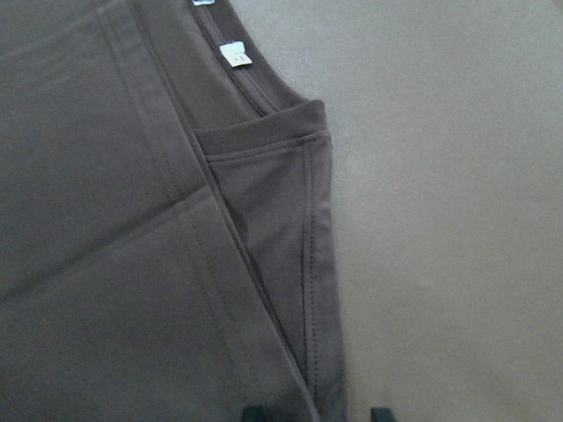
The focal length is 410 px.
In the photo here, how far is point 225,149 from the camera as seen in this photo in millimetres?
207

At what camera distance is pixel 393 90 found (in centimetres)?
21.5

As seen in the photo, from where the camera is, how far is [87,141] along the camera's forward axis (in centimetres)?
21.7

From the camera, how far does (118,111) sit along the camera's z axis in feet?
0.734

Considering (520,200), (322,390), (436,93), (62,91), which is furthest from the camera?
(62,91)

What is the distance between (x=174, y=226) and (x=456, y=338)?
13.2 centimetres

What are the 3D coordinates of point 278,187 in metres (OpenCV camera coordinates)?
(-0.002, -0.011, 0.195)

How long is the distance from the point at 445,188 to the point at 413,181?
0.015 metres

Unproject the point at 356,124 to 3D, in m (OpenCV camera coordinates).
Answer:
(0.038, -0.044, 0.209)

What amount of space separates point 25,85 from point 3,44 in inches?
1.68

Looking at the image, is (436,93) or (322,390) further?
(436,93)

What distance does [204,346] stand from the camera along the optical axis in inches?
6.63

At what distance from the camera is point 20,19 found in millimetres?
263

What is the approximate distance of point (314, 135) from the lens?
204 mm

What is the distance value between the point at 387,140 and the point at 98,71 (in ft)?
0.556

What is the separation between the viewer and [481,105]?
0.678ft

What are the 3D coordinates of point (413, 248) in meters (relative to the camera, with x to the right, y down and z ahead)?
(0.058, 0.017, 0.180)

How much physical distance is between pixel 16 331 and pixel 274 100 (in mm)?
164

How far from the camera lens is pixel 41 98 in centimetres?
23.3

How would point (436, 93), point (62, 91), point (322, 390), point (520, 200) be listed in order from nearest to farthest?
point (322, 390), point (520, 200), point (436, 93), point (62, 91)

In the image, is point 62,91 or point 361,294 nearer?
point 361,294

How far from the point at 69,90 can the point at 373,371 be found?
21.9cm

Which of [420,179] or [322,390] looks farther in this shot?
[420,179]
